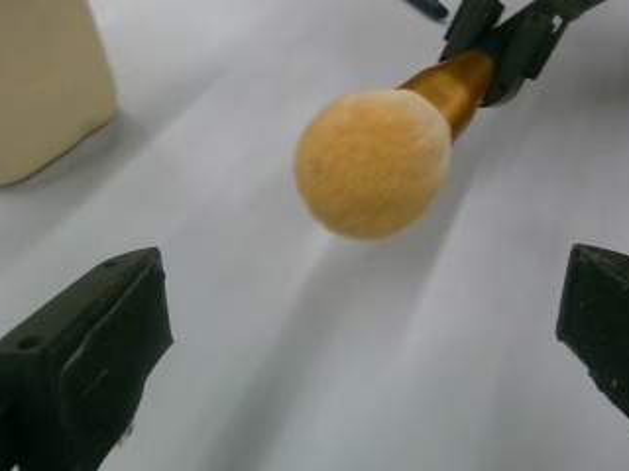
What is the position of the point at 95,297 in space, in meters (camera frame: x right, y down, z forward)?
(-0.036, 0.010, 0.071)

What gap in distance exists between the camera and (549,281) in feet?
0.665

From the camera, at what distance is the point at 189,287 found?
0.594 feet

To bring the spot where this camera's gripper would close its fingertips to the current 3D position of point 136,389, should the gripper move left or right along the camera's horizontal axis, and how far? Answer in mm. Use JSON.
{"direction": "left", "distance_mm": 44}

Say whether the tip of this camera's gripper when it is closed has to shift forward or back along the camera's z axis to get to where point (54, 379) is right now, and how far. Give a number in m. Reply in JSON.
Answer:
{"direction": "back", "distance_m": 0.055}

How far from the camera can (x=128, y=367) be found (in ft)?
0.250

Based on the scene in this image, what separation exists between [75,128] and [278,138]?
9.8 cm

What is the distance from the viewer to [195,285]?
182 millimetres

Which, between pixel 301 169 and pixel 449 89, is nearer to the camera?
pixel 301 169

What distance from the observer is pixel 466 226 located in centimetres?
21.5

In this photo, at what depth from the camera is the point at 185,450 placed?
149 mm

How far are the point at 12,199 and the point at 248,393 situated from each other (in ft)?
0.458

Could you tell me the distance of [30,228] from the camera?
18.7cm

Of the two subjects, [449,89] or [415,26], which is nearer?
[449,89]

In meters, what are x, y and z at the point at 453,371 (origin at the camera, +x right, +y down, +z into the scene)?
(0.057, 0.056, 0.174)

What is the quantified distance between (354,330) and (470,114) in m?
0.097

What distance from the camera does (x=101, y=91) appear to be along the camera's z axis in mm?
204

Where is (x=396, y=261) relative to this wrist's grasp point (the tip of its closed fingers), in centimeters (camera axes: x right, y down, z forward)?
(2.7, 0.5, 8.5)

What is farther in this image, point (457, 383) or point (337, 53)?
point (337, 53)

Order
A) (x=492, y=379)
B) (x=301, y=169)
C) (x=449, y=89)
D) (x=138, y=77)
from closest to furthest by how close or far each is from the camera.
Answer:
(x=301, y=169) < (x=449, y=89) < (x=492, y=379) < (x=138, y=77)

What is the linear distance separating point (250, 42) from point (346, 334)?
0.200 metres

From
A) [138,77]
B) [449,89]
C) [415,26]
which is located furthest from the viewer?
[415,26]

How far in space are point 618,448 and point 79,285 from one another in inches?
7.84

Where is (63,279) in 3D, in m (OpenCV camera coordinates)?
(-0.103, 0.018, 0.177)

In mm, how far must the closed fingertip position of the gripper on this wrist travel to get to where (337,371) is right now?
72

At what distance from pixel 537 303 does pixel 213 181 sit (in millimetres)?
165

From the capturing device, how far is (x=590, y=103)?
0.282 meters
